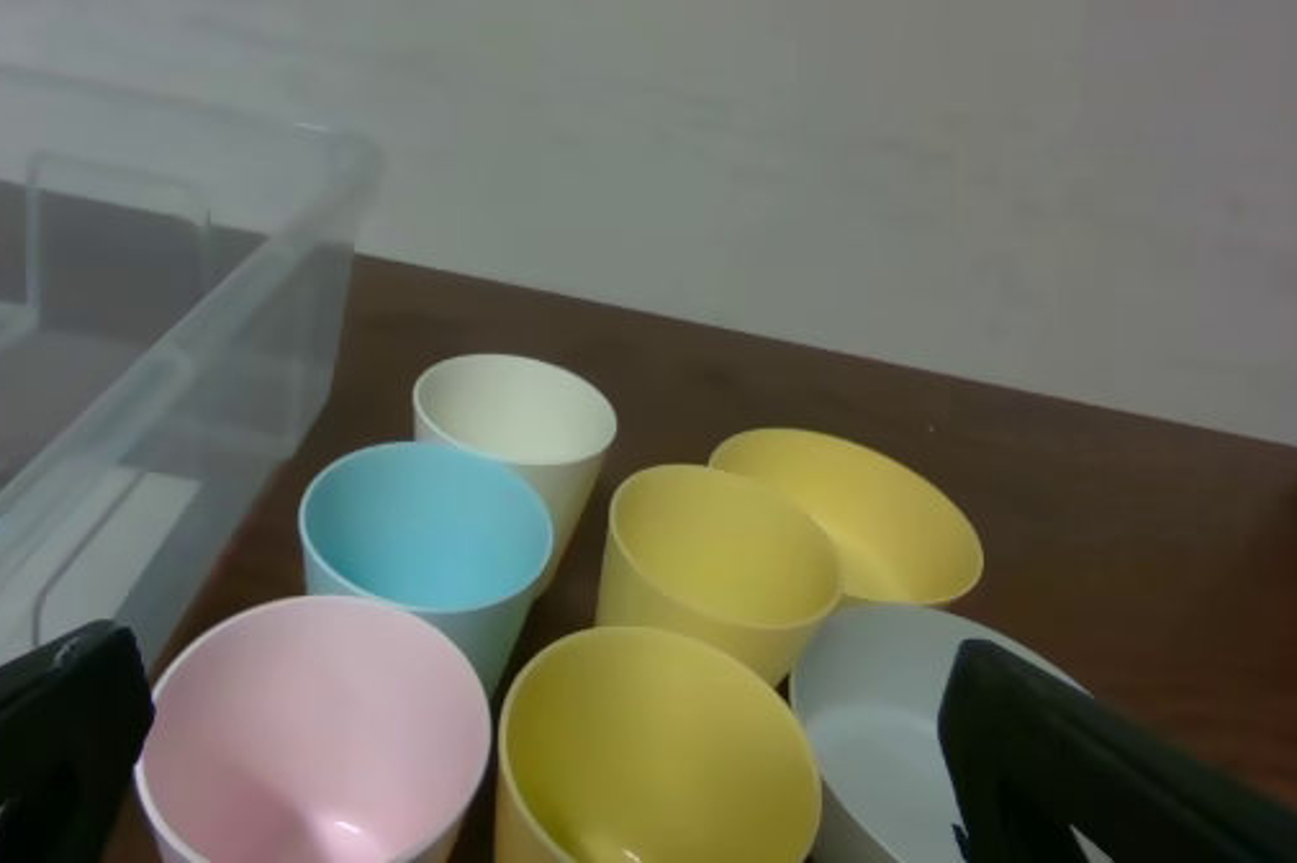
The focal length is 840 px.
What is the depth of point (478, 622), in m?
0.229
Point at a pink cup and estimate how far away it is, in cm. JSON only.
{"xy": [314, 758], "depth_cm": 23.8}
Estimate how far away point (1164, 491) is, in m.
0.518
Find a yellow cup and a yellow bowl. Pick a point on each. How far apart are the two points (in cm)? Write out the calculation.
Yellow cup: at (656, 756), depth ~ 24.0 cm
Yellow bowl: at (902, 532), depth ~ 39.4 cm
Difference across the image ~ 14.6 cm
Depth difference = 39.4 - 24.0 = 15.4 cm
Total distance = sqrt(difference across the image**2 + depth difference**2) = sqrt(14.6**2 + 15.4**2) = 21.2 cm
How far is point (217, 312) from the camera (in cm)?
23.7
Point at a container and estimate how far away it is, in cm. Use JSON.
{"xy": [34, 250], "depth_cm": 43.5}
